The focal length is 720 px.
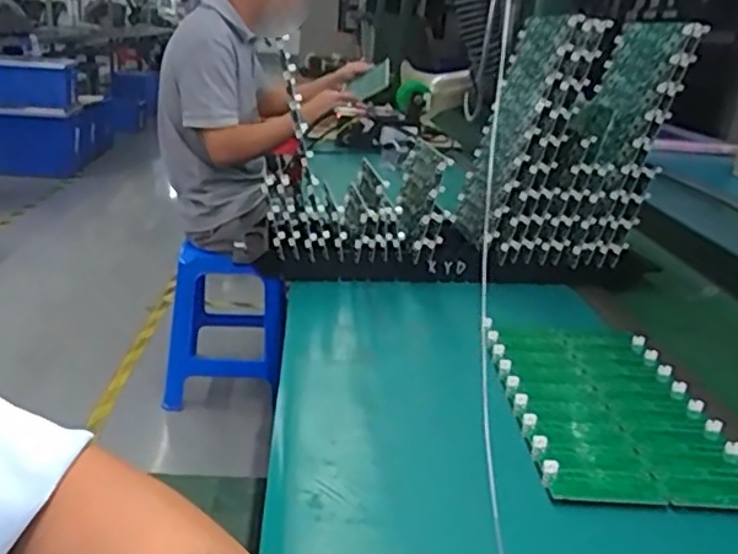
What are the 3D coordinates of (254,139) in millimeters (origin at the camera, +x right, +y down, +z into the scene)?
(-272, -327, 1709)

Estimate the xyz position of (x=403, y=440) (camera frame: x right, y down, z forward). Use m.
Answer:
(0.024, 0.117, 0.517)

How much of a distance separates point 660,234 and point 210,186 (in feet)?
3.394

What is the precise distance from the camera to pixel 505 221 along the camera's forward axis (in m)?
0.765

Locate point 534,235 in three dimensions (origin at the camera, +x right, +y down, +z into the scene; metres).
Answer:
(0.174, -0.044, 0.769)

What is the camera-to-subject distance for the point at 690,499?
17.05 inches

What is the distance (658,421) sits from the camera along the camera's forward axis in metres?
0.517

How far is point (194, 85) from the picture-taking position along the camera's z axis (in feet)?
5.350

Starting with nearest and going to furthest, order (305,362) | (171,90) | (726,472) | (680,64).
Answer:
(726,472), (305,362), (680,64), (171,90)

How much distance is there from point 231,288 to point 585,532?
8.128 ft

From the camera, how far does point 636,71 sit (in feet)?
2.593

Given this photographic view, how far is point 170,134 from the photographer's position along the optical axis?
1736 millimetres

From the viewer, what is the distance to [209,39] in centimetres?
160.1

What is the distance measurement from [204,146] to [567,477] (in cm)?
140.7

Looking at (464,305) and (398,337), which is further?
(464,305)

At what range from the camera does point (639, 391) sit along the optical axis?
55.7 cm

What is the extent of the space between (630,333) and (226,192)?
1259mm

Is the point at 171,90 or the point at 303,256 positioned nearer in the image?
the point at 303,256

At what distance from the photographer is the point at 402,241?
75.6 centimetres

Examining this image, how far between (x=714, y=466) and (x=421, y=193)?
1.357 ft

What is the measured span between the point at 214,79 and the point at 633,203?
111.4 cm

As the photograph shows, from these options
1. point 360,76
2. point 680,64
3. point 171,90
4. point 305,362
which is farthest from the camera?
point 360,76
